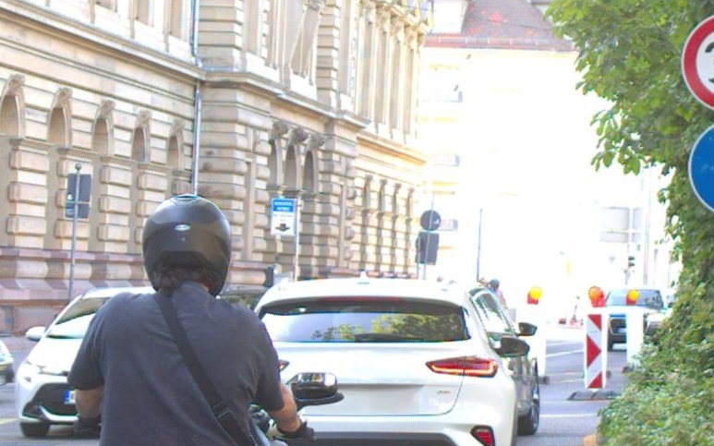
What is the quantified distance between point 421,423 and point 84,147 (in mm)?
39079

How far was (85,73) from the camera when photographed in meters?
54.9

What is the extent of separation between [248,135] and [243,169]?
0.72m

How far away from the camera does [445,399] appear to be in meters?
17.6

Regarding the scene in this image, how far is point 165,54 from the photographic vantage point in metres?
60.7

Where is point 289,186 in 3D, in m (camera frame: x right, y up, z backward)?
(-1.52, 0.83, -70.78)

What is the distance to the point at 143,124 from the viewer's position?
196 ft

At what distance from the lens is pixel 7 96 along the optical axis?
4999cm

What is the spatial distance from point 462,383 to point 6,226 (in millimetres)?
33127

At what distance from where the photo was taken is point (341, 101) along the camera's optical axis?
253 feet

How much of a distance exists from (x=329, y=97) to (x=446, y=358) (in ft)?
190

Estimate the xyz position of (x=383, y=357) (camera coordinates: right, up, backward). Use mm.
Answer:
(148, -748, -17640)

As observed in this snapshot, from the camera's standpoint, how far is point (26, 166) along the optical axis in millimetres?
52735

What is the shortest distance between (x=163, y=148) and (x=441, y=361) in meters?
45.6

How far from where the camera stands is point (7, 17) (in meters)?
49.8

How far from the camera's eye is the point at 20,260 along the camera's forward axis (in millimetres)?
50996

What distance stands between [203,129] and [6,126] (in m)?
15.9

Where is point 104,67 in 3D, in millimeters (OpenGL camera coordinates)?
(-4479, 2746, -56199)
